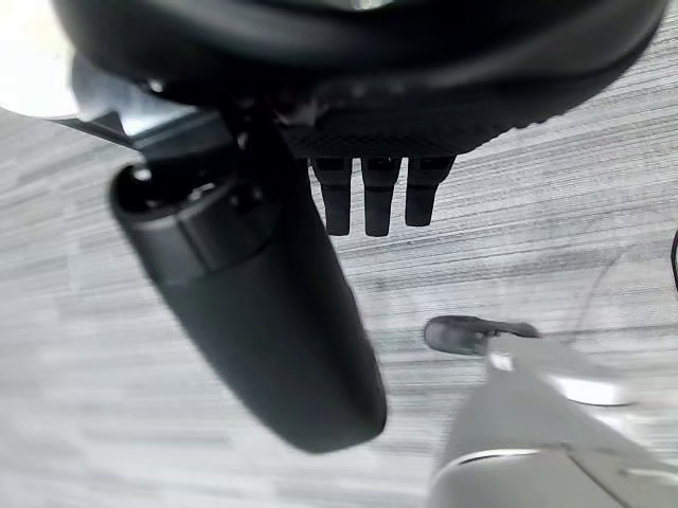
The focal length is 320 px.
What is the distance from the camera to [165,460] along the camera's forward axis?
0.790m

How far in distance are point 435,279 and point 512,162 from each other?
242mm

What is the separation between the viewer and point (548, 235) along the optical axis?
1.793 feet

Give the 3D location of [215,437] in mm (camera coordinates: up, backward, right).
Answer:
(-407, -754, -289)

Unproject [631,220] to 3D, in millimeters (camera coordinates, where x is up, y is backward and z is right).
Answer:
(72, -516, 476)

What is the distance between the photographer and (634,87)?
50.5 centimetres

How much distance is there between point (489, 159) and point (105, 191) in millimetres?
895

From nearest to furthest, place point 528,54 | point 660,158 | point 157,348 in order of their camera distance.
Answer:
point 528,54
point 660,158
point 157,348

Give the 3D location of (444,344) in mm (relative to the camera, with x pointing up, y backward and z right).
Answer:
(-145, -581, 193)

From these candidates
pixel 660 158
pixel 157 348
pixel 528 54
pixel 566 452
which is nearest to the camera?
pixel 528 54

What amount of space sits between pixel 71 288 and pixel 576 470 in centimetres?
109.7

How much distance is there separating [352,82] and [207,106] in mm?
23

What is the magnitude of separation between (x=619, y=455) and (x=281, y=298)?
230mm

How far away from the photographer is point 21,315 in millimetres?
934

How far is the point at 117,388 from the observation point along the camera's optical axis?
0.821 meters

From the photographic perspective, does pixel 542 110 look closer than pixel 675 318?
Yes

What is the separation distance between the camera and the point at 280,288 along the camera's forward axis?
0.062m

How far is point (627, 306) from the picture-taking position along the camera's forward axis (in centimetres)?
52.4

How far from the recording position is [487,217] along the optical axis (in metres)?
0.569

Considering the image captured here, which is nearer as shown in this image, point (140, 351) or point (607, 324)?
point (607, 324)

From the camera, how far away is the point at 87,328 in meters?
0.847

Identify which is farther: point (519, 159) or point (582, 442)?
point (519, 159)

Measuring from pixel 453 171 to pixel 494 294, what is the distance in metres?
0.233
